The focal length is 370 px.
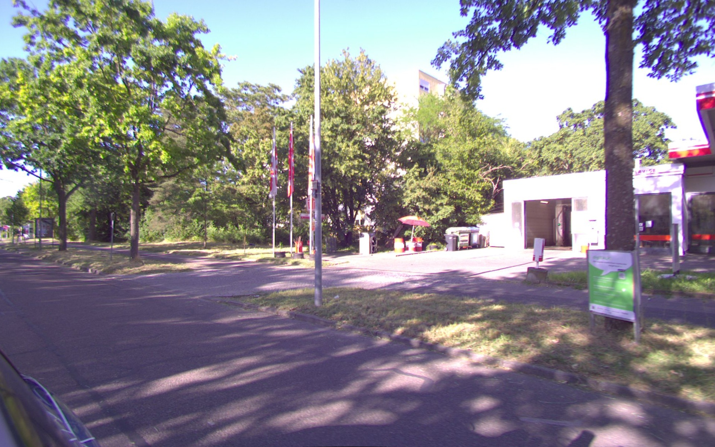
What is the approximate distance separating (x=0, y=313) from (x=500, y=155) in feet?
116

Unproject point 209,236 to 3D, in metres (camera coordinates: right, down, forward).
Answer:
(-16.44, 1.63, 42.74)

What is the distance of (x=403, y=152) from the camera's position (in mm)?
28320

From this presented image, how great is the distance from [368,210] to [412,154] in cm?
597

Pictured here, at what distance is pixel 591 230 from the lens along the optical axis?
2022 centimetres

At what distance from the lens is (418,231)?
84.1 ft

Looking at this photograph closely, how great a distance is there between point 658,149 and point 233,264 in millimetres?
41388

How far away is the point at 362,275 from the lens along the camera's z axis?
520 inches

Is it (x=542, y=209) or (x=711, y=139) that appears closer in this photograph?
(x=542, y=209)

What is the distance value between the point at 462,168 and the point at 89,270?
2320 cm

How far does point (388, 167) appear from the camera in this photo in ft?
83.0

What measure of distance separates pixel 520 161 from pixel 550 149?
1255 centimetres

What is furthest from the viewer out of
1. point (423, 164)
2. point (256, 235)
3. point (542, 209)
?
point (256, 235)

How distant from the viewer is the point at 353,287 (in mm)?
11111

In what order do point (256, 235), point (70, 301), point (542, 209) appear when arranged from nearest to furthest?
point (70, 301)
point (542, 209)
point (256, 235)

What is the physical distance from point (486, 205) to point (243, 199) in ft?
84.3

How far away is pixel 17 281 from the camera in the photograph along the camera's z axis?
13332 mm

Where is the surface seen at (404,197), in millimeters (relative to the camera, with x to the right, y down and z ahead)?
(3534, -1635, 25091)

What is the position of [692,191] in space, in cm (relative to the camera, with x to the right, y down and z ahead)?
(1760, -156, 1918)

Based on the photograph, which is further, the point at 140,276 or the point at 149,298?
the point at 140,276

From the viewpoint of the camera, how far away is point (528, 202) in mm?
26045

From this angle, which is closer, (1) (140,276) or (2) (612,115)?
(2) (612,115)

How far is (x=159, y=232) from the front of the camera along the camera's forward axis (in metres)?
42.1
